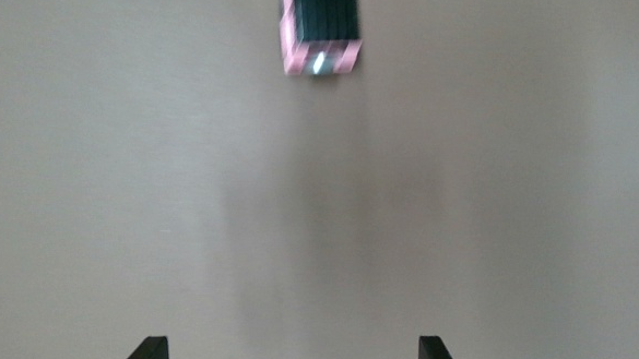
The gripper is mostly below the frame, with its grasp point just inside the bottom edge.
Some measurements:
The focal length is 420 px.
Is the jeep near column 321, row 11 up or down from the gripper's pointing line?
up
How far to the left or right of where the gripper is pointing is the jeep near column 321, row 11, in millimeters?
10 millimeters right
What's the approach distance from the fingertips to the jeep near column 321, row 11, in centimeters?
12.7 centimeters
